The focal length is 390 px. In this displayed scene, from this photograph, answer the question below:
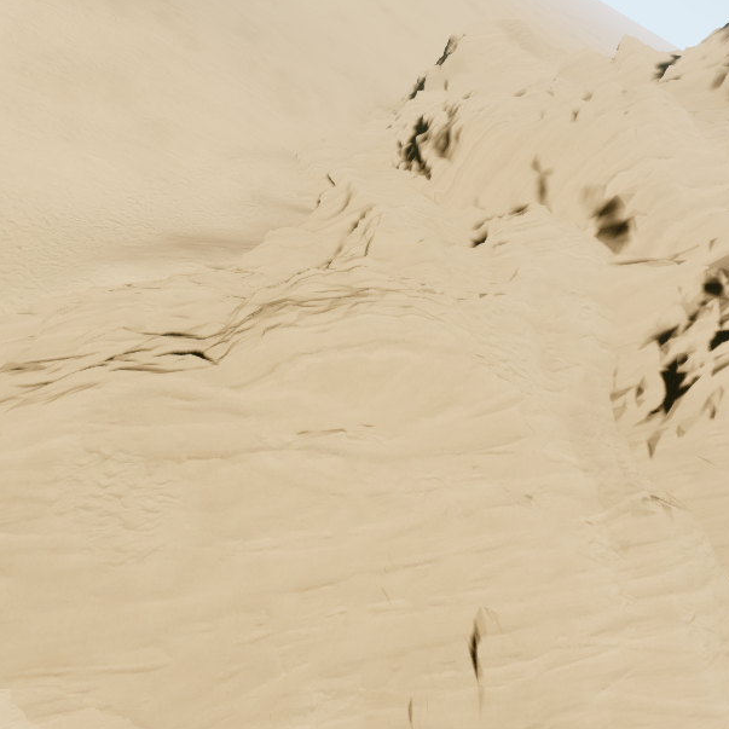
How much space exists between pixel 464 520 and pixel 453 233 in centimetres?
1704

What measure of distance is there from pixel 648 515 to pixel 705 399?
6.39 metres

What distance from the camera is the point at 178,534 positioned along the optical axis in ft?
37.7

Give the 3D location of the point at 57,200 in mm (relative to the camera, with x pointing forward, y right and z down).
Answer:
(25820, -20469, -10964)

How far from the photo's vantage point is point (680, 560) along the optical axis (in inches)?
595

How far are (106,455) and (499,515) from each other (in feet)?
42.2

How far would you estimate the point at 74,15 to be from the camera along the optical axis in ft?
102

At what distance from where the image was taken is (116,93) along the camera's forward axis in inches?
1200

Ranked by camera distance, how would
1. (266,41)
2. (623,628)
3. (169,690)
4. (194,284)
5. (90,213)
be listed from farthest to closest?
(266,41) → (90,213) → (194,284) → (623,628) → (169,690)

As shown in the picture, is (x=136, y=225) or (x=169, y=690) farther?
(x=136, y=225)

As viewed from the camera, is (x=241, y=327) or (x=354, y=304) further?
(x=241, y=327)

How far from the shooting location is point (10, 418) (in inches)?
466

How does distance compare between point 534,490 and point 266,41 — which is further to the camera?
point 266,41

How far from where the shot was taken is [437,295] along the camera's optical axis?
14.6 metres

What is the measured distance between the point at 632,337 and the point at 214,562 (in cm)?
2277

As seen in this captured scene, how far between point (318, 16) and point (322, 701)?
94.7 metres

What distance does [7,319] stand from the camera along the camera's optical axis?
20.4m

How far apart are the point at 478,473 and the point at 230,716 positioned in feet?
41.9

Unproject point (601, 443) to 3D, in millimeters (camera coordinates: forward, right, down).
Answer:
(17969, 11021, 3652)

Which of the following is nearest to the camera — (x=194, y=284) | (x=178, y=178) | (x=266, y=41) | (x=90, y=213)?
(x=194, y=284)

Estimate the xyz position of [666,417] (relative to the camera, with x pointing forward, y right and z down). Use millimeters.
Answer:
(18573, 14547, 2556)

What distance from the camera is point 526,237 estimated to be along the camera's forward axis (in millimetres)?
21939

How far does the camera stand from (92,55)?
1205 inches
